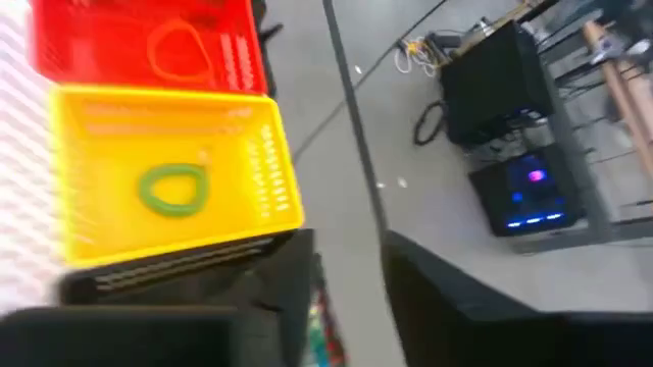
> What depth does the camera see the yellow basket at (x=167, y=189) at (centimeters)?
27 cm
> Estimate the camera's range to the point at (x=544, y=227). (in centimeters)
202 cm
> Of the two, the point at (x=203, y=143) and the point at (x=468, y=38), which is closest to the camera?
The point at (x=203, y=143)
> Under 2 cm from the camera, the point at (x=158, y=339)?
Nope
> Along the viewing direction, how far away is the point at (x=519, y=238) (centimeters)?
226 cm
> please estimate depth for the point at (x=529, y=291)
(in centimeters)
222 cm
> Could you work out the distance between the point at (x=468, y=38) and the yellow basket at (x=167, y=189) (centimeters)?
304 cm
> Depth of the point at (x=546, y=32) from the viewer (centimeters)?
224 cm
